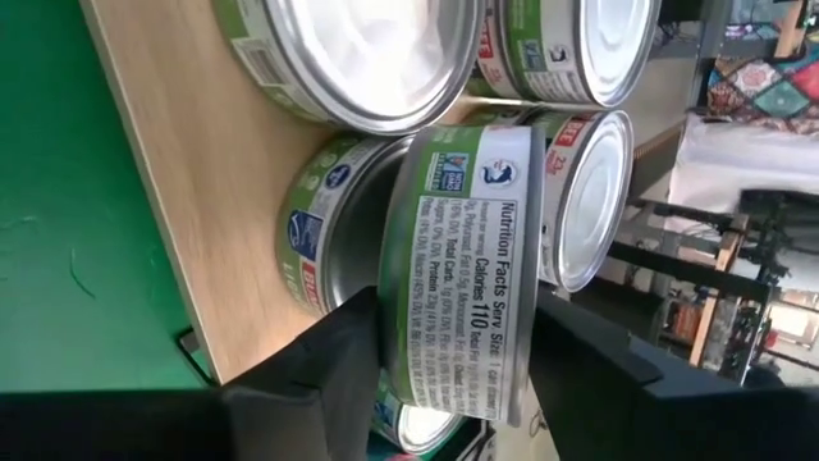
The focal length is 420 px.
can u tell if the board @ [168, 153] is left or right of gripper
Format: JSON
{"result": "left"}

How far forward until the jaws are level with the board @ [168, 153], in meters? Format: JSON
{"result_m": 0.024}

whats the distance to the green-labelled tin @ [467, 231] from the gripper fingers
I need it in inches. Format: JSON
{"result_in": 1.0}

